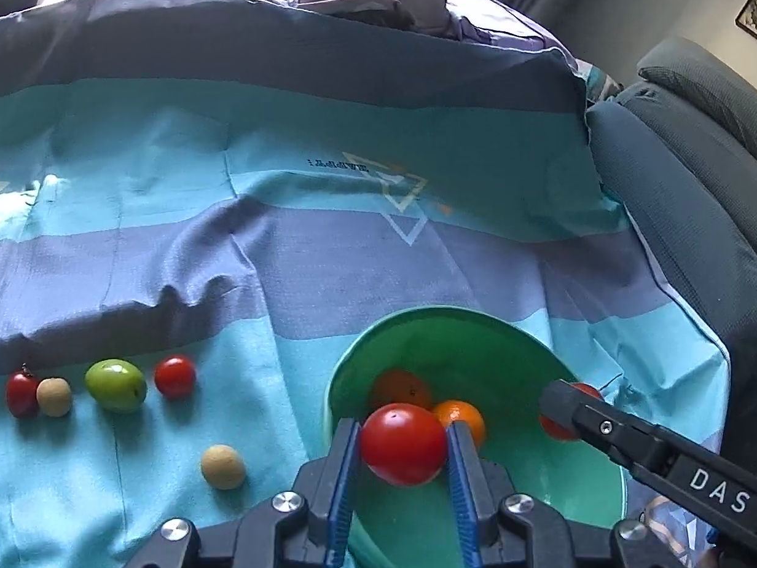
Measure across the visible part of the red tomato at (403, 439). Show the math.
Physical size ≈ 2.7 cm
Edges: (403, 403), (403, 485)
Size in the image = 485 - 403 = 82 px
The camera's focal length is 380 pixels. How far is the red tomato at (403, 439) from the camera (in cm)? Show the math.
Depth = focal length · physical size / size in the image = 380 · 2.7 / 82 = 12.5 cm
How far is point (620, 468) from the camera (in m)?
0.217
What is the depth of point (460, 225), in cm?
50.8
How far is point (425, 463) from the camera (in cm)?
11.4
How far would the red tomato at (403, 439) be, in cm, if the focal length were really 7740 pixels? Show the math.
Depth = focal length · physical size / size in the image = 7740 · 2.7 / 82 = 254.9 cm
